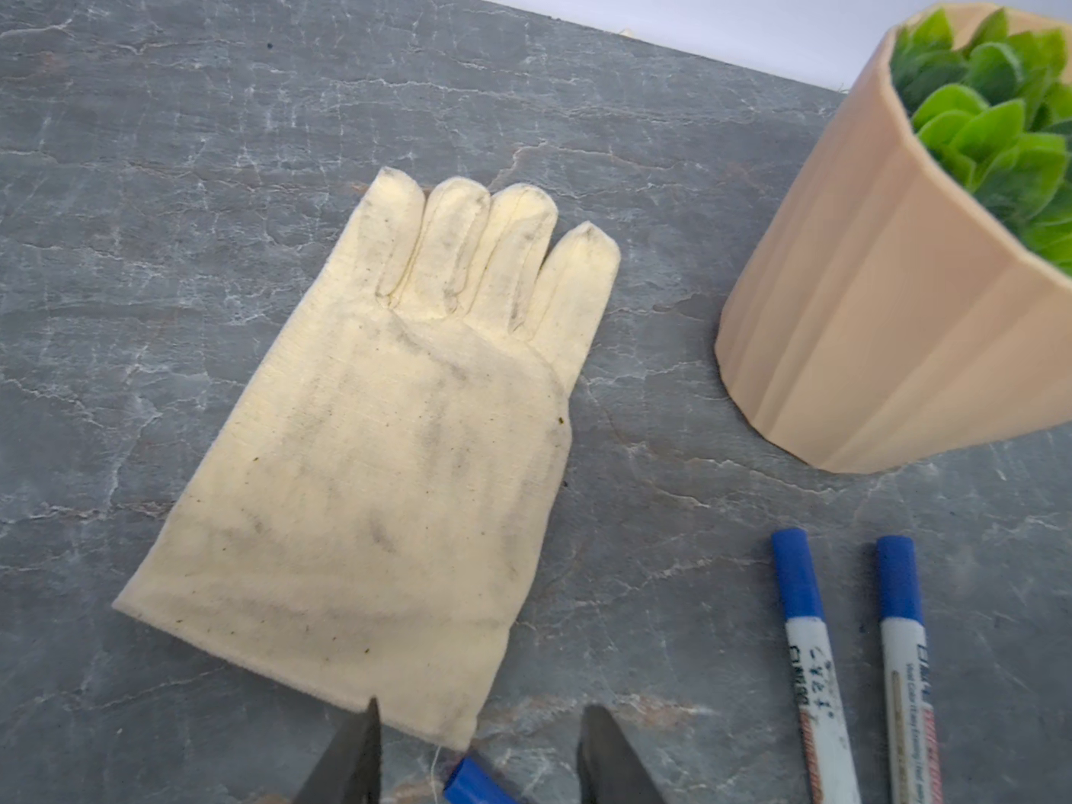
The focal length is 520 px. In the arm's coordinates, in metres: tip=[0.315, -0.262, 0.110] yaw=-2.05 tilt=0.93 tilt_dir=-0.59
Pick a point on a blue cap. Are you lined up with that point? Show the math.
Blue cap: at (469, 792)
Spot straight below the gripper: (423, 735)
Gap right in the picture: about 0.015 m
Gap up in the picture: about -0.016 m
Picture right, in the arm's axes = (cos(yaw), sin(yaw)) = (cos(-2.05), sin(-2.05)) = (-0.461, -0.887)
Picture up, in the arm's axes = (-sin(yaw), cos(yaw)) = (0.887, -0.461)
Move = gap right * picture right + gap up * picture up = 0.015 * (-0.461, -0.887) + (-0.016) * (0.887, -0.461) = (-0.021, -0.006) m
Target = tip + move = (0.315, -0.262) + (-0.021, -0.006) = (0.294, -0.268) m
Length of the move = sqrt((-0.021)^2 + (-0.006)^2) = 0.022 m
Lined up (within 0.02 m)? 0.022 >= 0.02, so no
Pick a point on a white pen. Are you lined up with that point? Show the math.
White pen: at (815, 677)
Spot straight below the gripper: (423, 735)
Gap right in the picture: about 0.146 m
Gap up in the picture: about 0.016 m
Picture right, in the arm's axes = (cos(yaw), sin(yaw)) = (cos(-2.05), sin(-2.05)) = (-0.461, -0.887)
Picture up, in the arm's axes = (-sin(yaw), cos(yaw)) = (0.887, -0.461)
Move = gap right * picture right + gap up * picture up = 0.146 * (-0.461, -0.887) + 0.016 * (0.887, -0.461) = (-0.053, -0.137) m
Target = tip + move = (0.315, -0.262) + (-0.053, -0.137) = (0.262, -0.399) m
Length of the move = sqrt((-0.053)^2 + (-0.137)^2) = 0.147 m
Lined up (within 0.02 m)? 0.147 >= 0.02, so no
